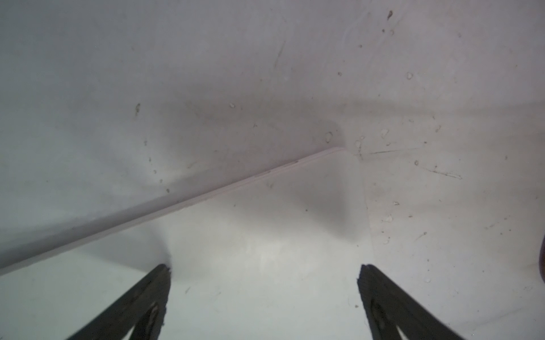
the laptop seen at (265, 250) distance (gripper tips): 2 cm
